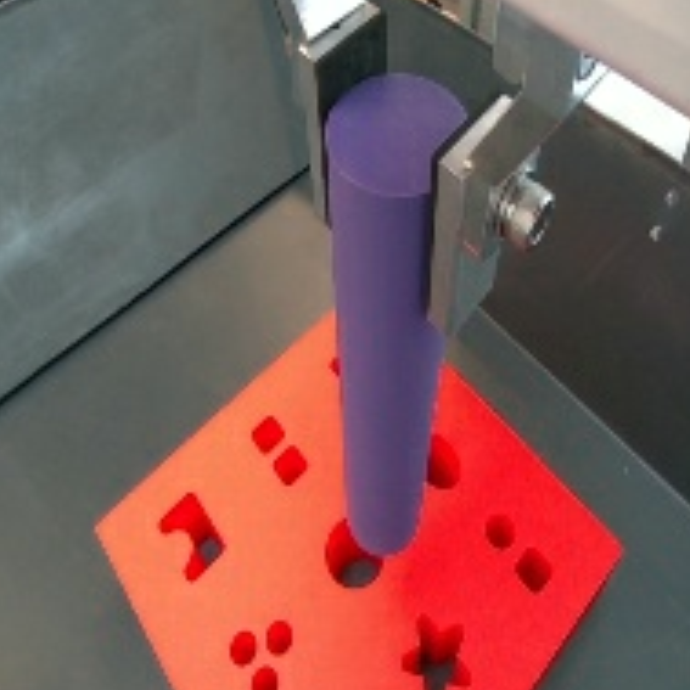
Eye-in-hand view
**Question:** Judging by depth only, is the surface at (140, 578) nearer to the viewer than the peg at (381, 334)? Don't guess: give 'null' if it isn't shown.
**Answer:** no

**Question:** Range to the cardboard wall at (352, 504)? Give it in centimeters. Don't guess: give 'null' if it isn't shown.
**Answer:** null

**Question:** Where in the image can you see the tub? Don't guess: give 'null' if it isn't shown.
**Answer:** null

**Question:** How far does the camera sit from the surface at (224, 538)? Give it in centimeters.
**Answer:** 34.6

